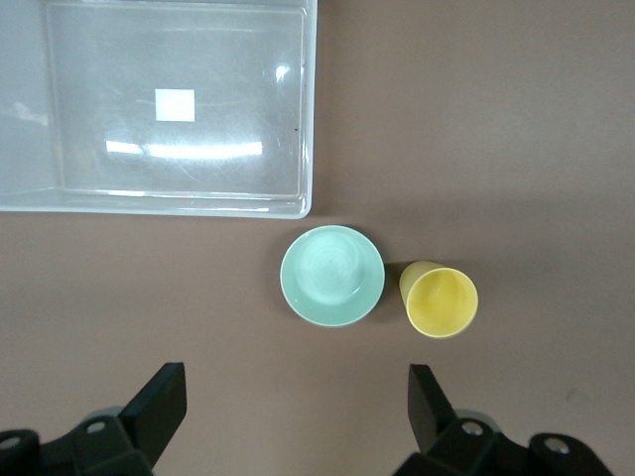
Q1. Where in the image can you see the mint-green bowl? Write "None" for anything that's not in the picture.
A1. (331, 275)

Q2. Along the viewing direction, how far away is the yellow cup? A rough figure will do. Write "None" for anything that's not in the picture.
A2. 466 mm

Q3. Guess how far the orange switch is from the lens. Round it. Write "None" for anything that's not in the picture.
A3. None

